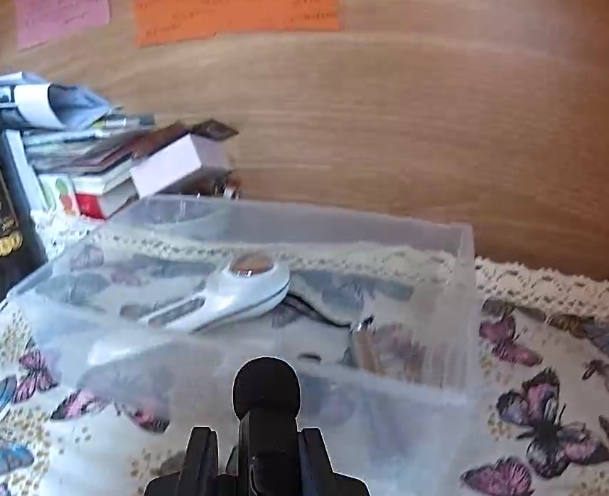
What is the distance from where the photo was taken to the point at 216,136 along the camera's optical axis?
0.424 meters

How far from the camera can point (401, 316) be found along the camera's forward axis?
31.7 cm

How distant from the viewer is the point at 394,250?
1.191ft

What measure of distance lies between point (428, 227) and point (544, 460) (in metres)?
0.165

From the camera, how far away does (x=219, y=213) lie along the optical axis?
1.151 ft

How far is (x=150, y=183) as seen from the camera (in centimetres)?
39.3

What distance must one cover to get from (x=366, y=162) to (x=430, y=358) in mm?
209

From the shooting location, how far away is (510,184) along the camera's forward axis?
38.5cm

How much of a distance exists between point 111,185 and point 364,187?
241 mm

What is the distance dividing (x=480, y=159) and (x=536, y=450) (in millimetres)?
265

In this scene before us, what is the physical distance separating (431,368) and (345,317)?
0.251 ft

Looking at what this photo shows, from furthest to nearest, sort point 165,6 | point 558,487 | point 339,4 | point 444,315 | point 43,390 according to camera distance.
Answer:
point 165,6 > point 339,4 > point 444,315 > point 43,390 > point 558,487

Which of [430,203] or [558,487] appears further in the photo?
[430,203]

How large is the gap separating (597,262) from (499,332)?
0.617ft

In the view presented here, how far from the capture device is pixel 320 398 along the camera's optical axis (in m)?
0.176

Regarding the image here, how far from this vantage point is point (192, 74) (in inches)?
16.44

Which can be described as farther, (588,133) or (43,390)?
(588,133)

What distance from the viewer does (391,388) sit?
0.160 metres

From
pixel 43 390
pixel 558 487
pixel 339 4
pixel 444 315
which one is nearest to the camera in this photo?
pixel 558 487

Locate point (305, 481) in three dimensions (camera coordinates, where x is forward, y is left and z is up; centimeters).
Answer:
(8.8, -0.1, -5.2)

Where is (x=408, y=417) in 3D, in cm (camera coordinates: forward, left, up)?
(16.4, -4.3, -6.6)

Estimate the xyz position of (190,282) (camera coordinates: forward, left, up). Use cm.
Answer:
(36.5, 9.6, -2.8)

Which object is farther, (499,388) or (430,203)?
(430,203)
